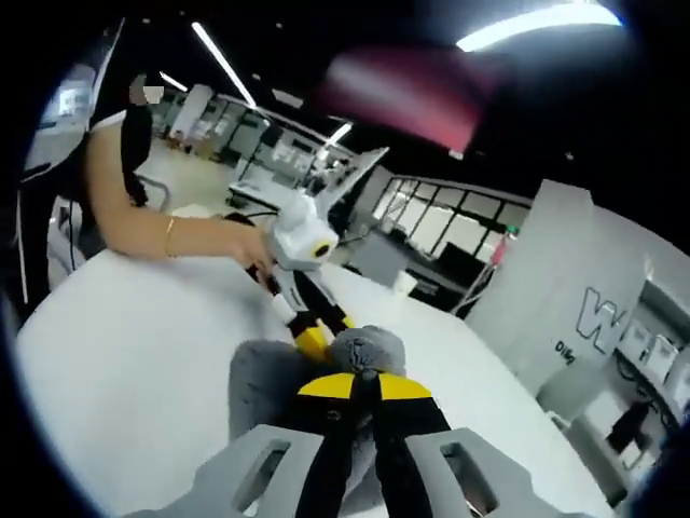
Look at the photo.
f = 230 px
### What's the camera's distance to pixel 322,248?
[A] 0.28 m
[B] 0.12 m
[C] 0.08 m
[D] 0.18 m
[A]

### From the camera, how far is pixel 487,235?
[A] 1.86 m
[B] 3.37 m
[B]

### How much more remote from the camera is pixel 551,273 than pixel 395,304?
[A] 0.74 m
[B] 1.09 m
[B]

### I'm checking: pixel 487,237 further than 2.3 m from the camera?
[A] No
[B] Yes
[B]

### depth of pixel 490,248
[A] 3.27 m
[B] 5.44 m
[A]

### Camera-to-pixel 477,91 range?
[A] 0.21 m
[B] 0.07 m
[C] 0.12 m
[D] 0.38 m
[D]

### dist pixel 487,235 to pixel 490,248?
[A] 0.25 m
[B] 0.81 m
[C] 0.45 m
[A]

